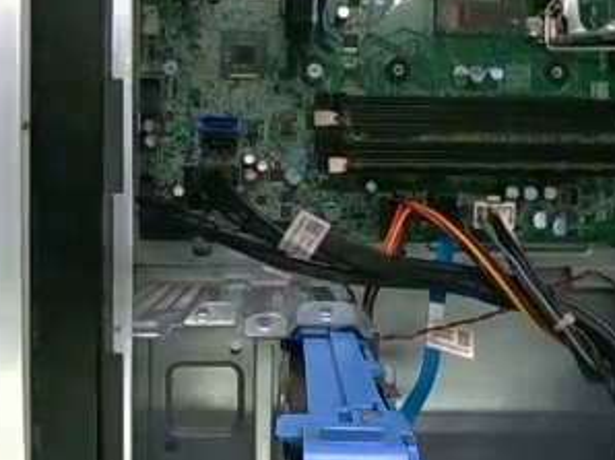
**distance the surface at x=446, y=384 and the surface at x=374, y=83
[A] 28.6 cm
[B] 15.1 cm**
B

**need distance the surface at x=263, y=95 to the surface at x=11, y=442
[A] 60.3 cm
[B] 20.6 cm
[C] 12.1 cm
[D] 35.3 cm**
B

**Judging from the image, how far is the surface at x=213, y=392 from the surface at x=574, y=316?
[A] 31.2 cm
[B] 17.0 cm**
B

**What depth does the camera see the surface at x=574, y=316 at?
[A] 57.2 cm
[B] 33.6 cm**
B

**Distance of the surface at x=263, y=95 from the lens?
[A] 76.6 cm
[B] 18.5 cm
[C] 37.6 cm**
C

**distance camera the surface at x=213, y=392
[A] 69.4 cm
[B] 22.5 cm
[C] 12.8 cm
[D] 39.5 cm**
D

